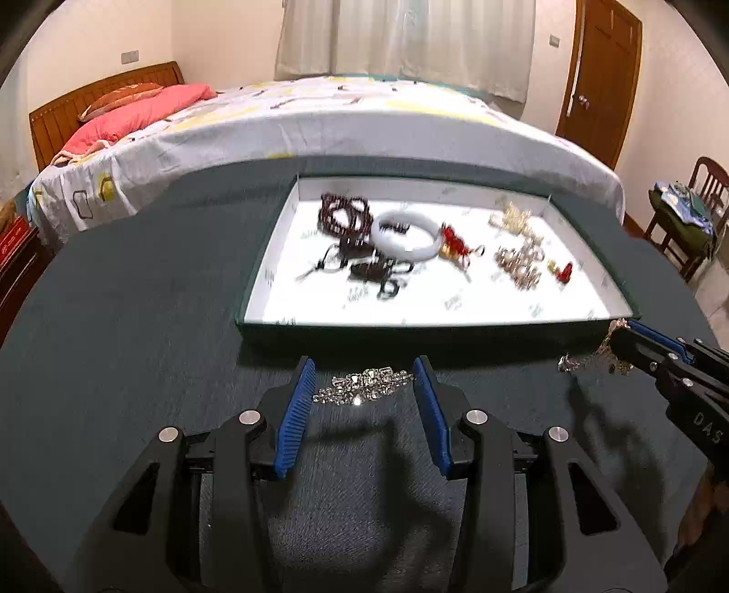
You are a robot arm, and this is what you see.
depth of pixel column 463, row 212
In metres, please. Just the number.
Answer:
0.309
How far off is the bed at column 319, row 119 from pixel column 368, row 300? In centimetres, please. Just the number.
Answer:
42.6
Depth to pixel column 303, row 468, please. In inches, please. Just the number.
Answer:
5.0
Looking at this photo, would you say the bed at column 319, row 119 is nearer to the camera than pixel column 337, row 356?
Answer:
No
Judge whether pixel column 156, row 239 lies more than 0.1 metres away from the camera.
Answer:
Yes
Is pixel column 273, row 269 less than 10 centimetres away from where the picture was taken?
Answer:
No
